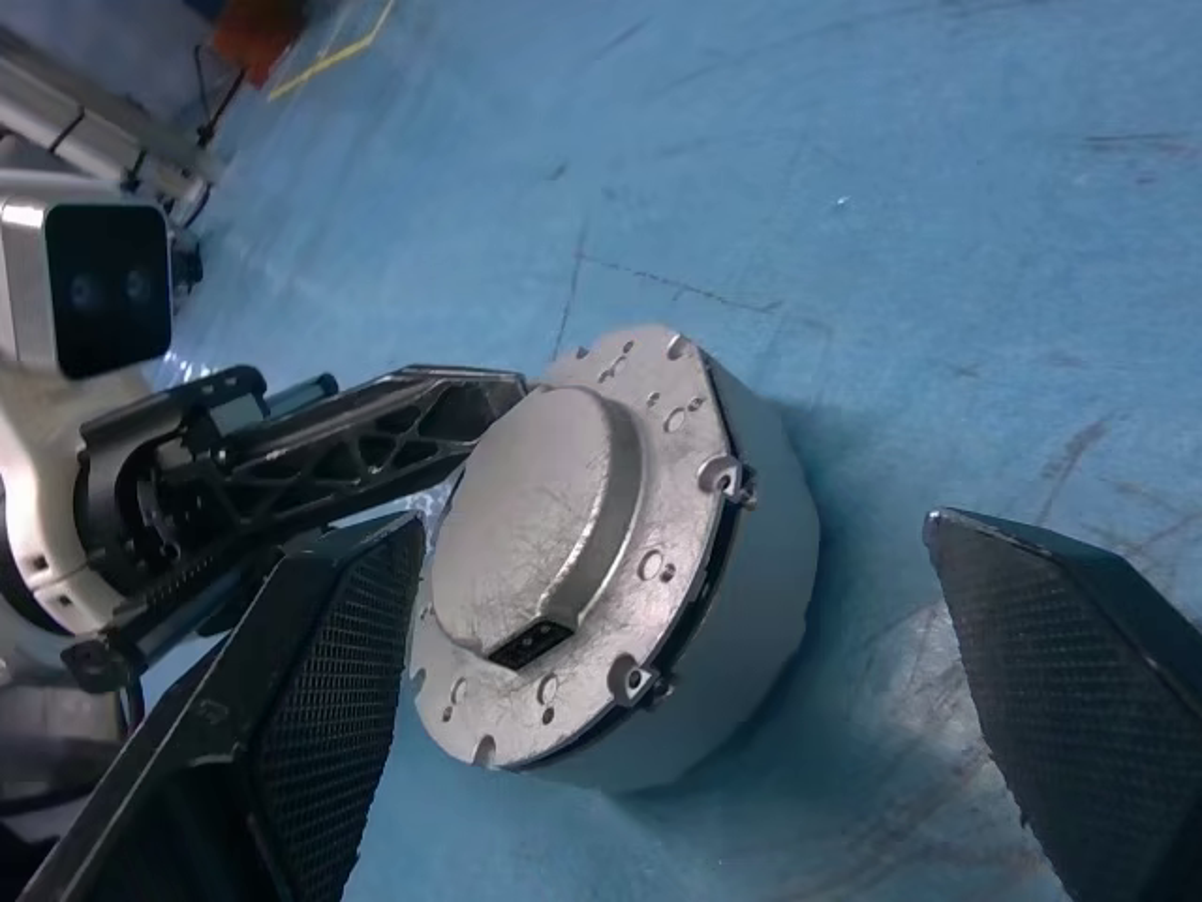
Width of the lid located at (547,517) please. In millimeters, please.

approximately 77 mm

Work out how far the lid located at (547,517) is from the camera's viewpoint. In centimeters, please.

approximately 13.7 cm

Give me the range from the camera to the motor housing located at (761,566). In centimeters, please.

approximately 13.1 cm

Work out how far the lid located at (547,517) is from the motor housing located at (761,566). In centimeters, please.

approximately 3.9 cm

